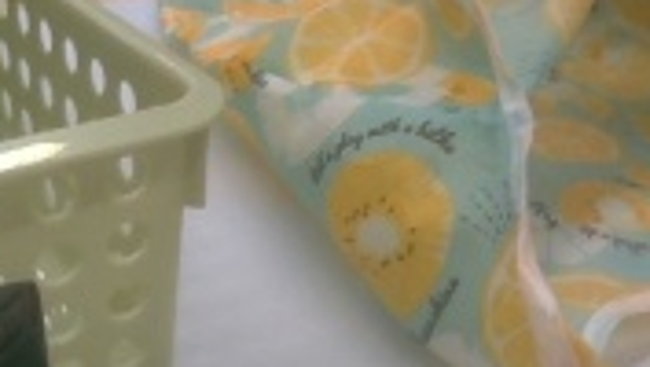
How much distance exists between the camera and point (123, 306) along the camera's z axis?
0.175 meters

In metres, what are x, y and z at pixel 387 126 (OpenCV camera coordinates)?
(0.019, -0.017, 0.246)

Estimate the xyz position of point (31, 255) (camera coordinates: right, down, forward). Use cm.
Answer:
(-5.4, 1.3, 14.8)

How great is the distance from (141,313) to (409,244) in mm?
80

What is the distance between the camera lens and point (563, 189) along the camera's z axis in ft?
1.017

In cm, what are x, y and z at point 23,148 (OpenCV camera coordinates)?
(-5.0, -0.6, 13.5)

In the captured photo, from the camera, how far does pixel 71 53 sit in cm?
20.7

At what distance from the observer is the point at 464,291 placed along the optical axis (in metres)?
0.209

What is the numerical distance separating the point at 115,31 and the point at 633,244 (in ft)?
0.637

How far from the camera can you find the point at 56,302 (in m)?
0.160

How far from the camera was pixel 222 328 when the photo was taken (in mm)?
230

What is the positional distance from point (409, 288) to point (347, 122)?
0.060 meters

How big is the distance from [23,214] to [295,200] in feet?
0.517

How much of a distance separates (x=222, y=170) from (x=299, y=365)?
108 millimetres

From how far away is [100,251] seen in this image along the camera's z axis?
0.526 ft

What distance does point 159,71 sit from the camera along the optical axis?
0.571 feet

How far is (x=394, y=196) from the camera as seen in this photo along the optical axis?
0.233 meters
